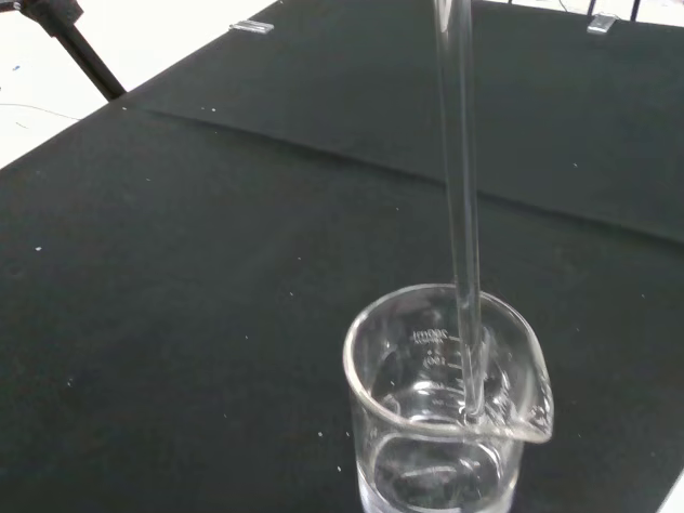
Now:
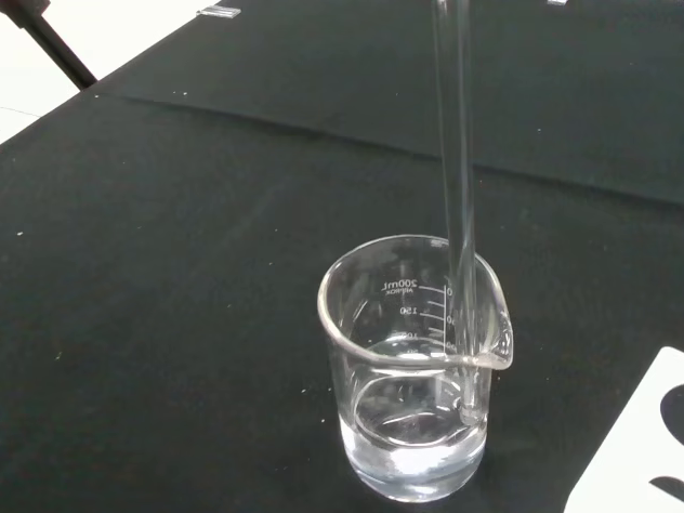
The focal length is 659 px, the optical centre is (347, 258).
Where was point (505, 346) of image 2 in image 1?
[544, 415]
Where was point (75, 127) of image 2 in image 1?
[100, 140]
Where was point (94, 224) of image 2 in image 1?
[114, 243]
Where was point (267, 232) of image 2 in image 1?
[290, 259]
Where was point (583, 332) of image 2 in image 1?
[619, 387]
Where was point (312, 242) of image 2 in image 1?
[335, 273]
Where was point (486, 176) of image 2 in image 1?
[518, 212]
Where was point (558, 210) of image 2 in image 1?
[594, 252]
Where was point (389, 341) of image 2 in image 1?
[414, 388]
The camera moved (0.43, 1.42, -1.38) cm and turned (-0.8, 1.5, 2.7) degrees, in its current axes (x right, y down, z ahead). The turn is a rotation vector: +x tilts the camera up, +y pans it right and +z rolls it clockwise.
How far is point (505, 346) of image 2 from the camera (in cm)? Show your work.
Match in image 1: (544, 415)
Lens distortion: small
Corrected for the turn = (544, 415) rotated by (0.8, -1.5, -2.7) degrees = (532, 395)
Shift in y = 395 − 346 = 49 px
Pixels from centre = 395 − 258 = 137 px
Depth = (focal length × move down − pixels from centre × move ahead) ÷ shift = (659 × 1.42 − 137 × (-1.38)) ÷ 49 = (935.78 − (-189.06)) ÷ 49 = 1124.84 ÷ 49 = 23.0 cm
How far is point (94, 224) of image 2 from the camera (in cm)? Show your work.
Match in image 1: (114, 243)
Lens distortion: small
Corrected for the turn = (114, 243) rotated by (0.8, -1.5, -2.7) degrees = (94, 245)
Shift in y = 245 − 224 = 21 px
Pixels from centre = 245 − 258 = -13 px
Depth = (focal length × move down − pixels from centre × move ahead) ÷ shift = (659 × 1.42 − (-13) × (-1.38)) ÷ 21 = (935.78 − 17.94) ÷ 21 = 917.84 ÷ 21 = 43.7 cm
